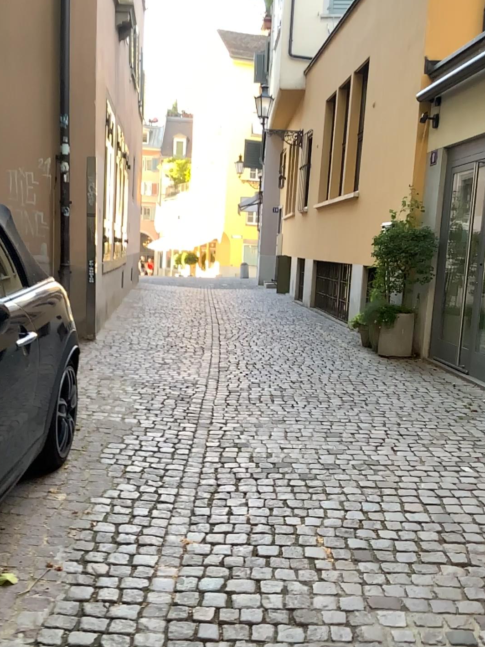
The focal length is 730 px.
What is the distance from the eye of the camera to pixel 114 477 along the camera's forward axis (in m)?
3.86

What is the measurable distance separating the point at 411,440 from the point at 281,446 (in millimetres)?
872

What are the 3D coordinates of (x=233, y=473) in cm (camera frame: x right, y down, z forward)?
(-5, 84, 400)

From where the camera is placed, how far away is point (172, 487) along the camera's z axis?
3.75 meters

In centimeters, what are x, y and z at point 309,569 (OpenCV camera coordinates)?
(26, 98, 284)

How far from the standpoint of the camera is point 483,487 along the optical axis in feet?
12.4

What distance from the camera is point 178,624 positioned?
241 centimetres

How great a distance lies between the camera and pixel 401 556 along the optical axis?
2966 millimetres

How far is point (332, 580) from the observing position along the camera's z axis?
2.75 meters

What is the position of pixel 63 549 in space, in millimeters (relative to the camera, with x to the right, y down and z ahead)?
(-729, 919, 2928)

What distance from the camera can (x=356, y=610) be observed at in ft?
8.26

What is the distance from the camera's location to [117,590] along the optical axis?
262cm

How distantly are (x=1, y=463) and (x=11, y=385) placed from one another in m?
0.29

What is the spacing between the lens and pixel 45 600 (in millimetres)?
2514
